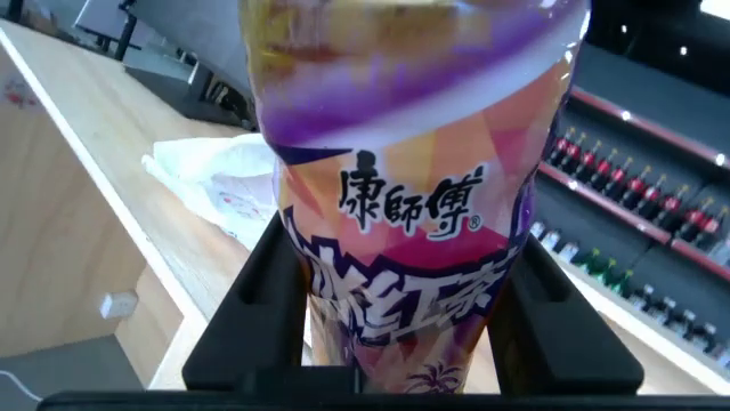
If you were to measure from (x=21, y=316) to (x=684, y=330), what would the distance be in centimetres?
244.6

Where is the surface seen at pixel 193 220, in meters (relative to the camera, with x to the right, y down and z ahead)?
(-0.187, 0.017, 0.411)

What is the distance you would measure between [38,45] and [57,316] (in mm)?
900

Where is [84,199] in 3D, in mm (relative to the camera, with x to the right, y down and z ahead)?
(-764, -17, 1022)

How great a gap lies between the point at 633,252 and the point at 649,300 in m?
0.220

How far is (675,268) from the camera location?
167.1cm

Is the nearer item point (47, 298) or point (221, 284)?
point (221, 284)

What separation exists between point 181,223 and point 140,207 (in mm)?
42

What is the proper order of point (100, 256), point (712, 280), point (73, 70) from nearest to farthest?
1. point (73, 70)
2. point (100, 256)
3. point (712, 280)

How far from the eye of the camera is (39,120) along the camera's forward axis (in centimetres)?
85.6

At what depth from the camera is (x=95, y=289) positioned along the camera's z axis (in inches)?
47.25

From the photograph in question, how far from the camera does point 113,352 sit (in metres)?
1.300

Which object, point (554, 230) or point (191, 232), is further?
point (554, 230)

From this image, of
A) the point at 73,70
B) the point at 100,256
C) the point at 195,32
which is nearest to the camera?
the point at 73,70

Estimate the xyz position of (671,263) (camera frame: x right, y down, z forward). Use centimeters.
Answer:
(139.2, 26.1, 167.7)

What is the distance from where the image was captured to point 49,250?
1038 mm

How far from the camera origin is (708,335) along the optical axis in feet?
5.156

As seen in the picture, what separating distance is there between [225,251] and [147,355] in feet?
3.749

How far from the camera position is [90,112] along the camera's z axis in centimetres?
52.0

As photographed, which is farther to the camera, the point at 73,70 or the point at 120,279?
the point at 120,279

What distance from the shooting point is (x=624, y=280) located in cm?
174.1

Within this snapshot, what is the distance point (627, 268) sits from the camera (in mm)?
1757

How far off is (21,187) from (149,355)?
657 millimetres
